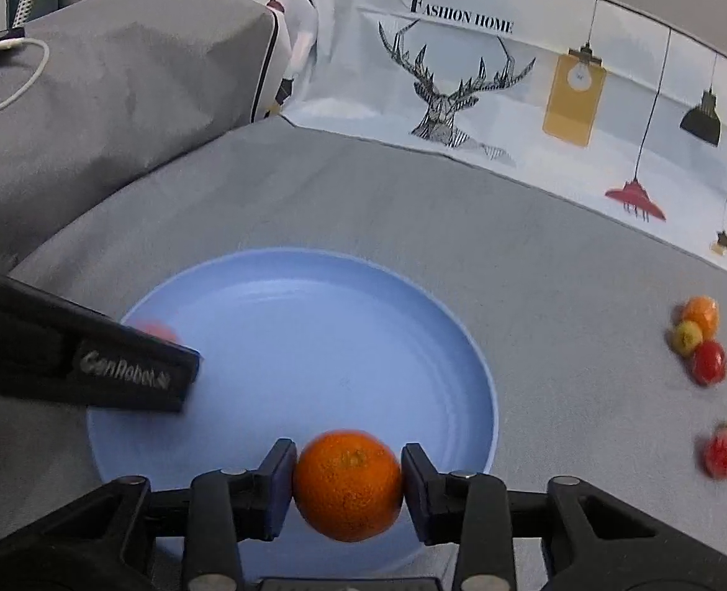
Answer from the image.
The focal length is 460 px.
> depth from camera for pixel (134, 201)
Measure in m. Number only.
0.322
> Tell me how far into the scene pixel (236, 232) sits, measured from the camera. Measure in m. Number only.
0.333
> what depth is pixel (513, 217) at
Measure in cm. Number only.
40.1
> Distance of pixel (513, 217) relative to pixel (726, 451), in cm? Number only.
26.6
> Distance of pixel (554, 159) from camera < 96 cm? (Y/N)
Y
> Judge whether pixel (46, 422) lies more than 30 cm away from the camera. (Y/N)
N
